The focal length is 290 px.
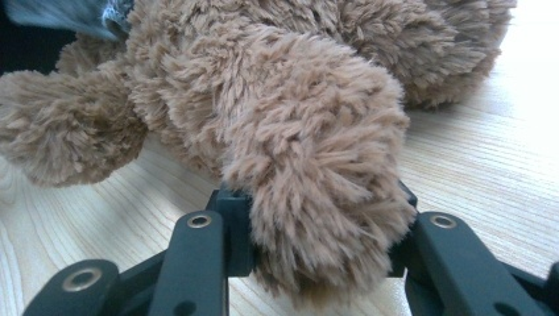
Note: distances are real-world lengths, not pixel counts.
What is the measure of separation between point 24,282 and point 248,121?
0.21 metres

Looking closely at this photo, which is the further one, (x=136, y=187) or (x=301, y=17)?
(x=136, y=187)

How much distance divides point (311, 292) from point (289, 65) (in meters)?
0.06

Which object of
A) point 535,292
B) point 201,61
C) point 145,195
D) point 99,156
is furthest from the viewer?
point 145,195

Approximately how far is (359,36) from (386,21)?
1.3cm

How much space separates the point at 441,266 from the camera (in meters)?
0.06

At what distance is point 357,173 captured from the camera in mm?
69

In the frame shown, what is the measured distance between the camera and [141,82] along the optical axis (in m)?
0.12

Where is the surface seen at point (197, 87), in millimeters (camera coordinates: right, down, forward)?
(-27, -23, 95)

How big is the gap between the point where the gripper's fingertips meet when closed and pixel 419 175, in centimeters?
7.4

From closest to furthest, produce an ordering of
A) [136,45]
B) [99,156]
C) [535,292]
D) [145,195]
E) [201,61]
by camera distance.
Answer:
[535,292] → [201,61] → [136,45] → [99,156] → [145,195]

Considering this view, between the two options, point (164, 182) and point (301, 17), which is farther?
point (164, 182)

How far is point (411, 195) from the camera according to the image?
7.7 centimetres

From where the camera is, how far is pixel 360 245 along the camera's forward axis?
6.9cm

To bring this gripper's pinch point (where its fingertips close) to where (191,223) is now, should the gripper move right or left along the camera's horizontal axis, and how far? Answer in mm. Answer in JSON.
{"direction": "left", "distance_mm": 30}

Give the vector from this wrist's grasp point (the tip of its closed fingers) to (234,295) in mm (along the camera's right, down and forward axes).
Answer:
(-28, 53, 11)

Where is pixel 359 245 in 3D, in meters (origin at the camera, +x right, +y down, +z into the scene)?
(0.019, 0.021, 0.068)

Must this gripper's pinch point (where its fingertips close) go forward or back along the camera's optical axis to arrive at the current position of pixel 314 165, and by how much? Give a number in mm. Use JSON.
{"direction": "back", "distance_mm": 42}

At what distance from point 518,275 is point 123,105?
0.17m

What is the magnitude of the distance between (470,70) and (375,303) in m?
0.13

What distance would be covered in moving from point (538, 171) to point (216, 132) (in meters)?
0.14

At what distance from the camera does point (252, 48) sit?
0.292 ft

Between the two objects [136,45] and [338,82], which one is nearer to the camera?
[338,82]

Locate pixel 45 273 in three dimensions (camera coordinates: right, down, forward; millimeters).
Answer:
(-150, 75, 183)

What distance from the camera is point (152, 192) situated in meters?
0.21

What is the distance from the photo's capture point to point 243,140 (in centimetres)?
7.9

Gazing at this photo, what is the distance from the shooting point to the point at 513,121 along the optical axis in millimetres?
156
